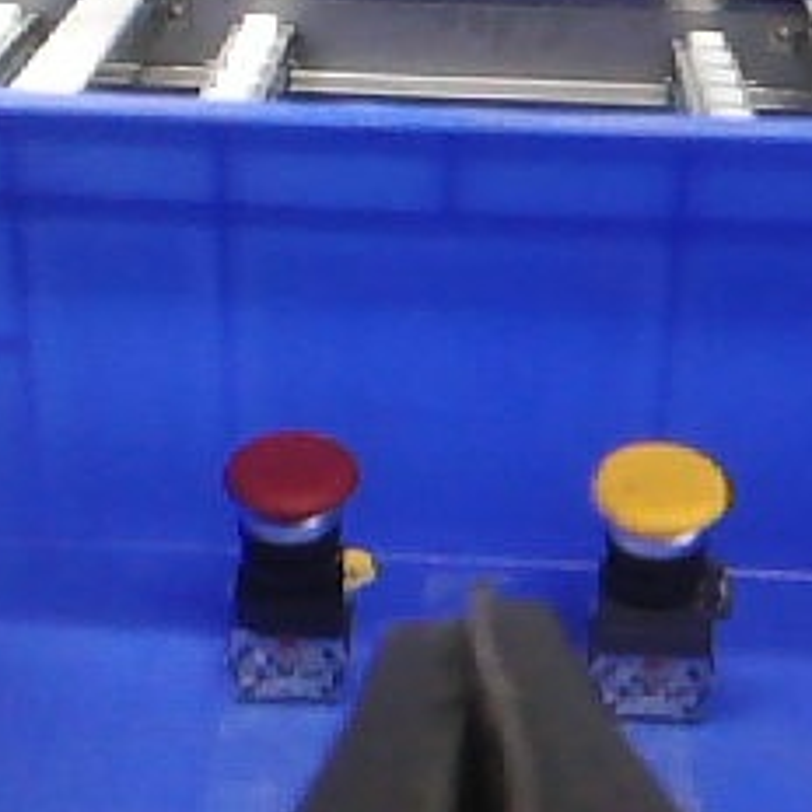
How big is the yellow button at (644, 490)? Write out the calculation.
Real span ≈ 3.8 cm
Edge pixels: (593, 490), (729, 490)
Span in pixels = 729 − 593 = 136 px
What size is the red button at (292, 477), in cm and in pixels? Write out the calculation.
Real span ≈ 3.8 cm
Edge pixels: (225, 477), (358, 477)
Span in pixels = 358 − 225 = 133 px
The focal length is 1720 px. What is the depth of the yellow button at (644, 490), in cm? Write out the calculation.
Depth = focal length × real span ÷ span in pixels = 1720 × 3.8 ÷ 136 = 48.1 cm
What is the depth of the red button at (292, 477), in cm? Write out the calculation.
Depth = focal length × real span ÷ span in pixels = 1720 × 3.8 ÷ 133 = 49.1 cm
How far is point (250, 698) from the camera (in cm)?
51.5
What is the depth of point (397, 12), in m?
1.187
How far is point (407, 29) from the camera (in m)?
1.191
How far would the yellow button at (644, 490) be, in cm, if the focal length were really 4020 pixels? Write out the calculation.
Depth = focal length × real span ÷ span in pixels = 4020 × 3.8 ÷ 136 = 112.3 cm
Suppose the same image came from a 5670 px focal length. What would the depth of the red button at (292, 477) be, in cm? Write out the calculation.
Depth = focal length × real span ÷ span in pixels = 5670 × 3.8 ÷ 133 = 162.0 cm
